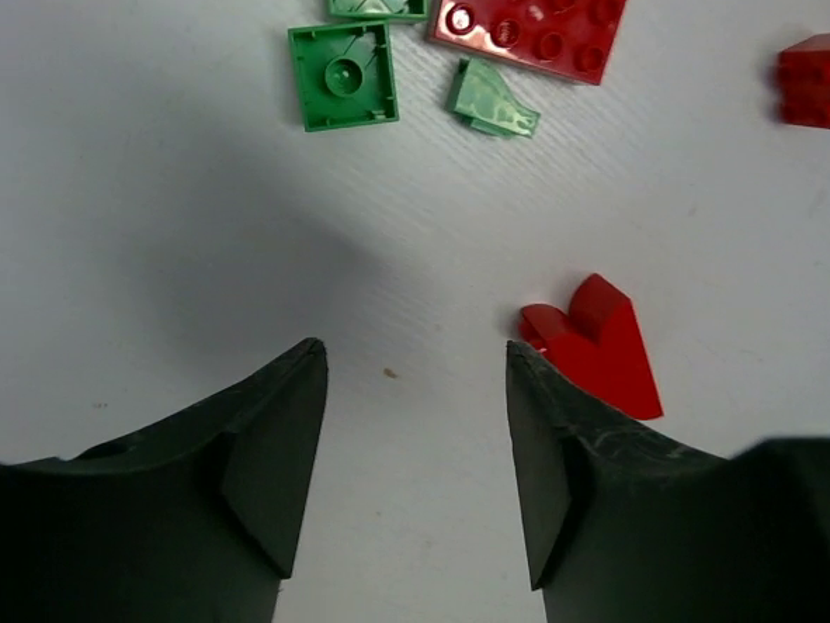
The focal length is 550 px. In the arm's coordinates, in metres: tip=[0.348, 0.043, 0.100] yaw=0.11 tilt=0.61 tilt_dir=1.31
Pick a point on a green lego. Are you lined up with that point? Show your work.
Green lego: pixel (343, 61)
Going straight down, the gripper lands at: (374, 268)
Gap right in the image: about -0.010 m
Gap up in the image: about 0.078 m
Image right, in the arm's axes = (cos(yaw), sin(yaw)) = (cos(0.11), sin(0.11)) = (0.994, 0.110)
Image up, in the arm's axes = (-sin(yaw), cos(yaw)) = (-0.110, 0.994)
Move = gap right * image right + gap up * image up = -0.010 * (0.994, 0.110) + 0.078 * (-0.110, 0.994) = (-0.019, 0.076) m
Goal = tip + move = (0.348, 0.043) + (-0.019, 0.076) = (0.329, 0.119) m
Distance to move = sqrt((-0.019)^2 + 0.076^2) = 0.078 m
Lined up (within 0.02 m)? 0.078 >= 0.02, so no
